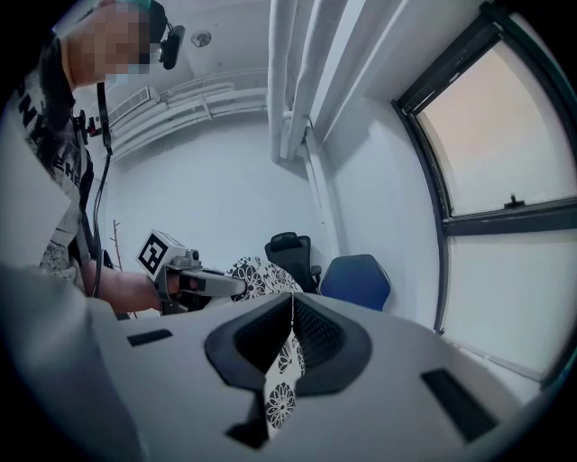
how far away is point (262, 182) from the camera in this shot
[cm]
164 centimeters.
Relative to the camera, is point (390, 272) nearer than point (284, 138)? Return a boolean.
True
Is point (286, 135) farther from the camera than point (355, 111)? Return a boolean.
True
